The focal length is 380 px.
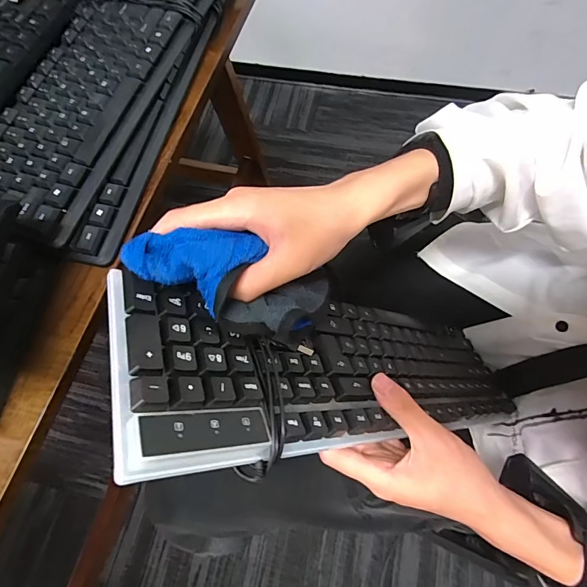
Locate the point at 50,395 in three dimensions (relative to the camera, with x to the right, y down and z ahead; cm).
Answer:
(-19.8, 8.2, 31.8)

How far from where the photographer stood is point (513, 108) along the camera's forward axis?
32.6 centimetres

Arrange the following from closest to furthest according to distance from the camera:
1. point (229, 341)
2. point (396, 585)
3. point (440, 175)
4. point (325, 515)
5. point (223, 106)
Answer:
point (229, 341) → point (440, 175) → point (325, 515) → point (223, 106) → point (396, 585)

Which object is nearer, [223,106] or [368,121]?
[223,106]

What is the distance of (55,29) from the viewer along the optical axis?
1.315 ft

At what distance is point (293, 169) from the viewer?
49.14 inches

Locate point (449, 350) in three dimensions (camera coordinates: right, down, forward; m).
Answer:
(0.177, 0.063, 0.438)

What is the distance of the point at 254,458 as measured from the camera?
22.2cm

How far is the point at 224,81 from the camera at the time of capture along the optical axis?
0.67 meters

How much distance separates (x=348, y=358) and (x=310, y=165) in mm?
1080

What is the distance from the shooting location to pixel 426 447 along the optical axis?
28.1cm

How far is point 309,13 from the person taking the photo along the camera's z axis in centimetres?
110.8

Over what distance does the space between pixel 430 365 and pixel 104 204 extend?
35.2 centimetres

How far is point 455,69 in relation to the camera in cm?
120.3

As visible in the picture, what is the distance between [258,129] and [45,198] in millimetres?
1128

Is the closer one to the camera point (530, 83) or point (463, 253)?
point (463, 253)

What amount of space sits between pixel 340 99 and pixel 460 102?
43.5cm

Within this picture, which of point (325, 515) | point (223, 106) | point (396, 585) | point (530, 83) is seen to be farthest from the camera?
point (530, 83)

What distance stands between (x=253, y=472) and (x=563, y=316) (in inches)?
14.22

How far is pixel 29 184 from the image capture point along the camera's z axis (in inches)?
13.43

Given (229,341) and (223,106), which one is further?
(223,106)

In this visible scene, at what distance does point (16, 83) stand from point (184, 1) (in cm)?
19.5

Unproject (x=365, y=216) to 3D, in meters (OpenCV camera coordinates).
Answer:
(0.051, -0.054, 0.267)
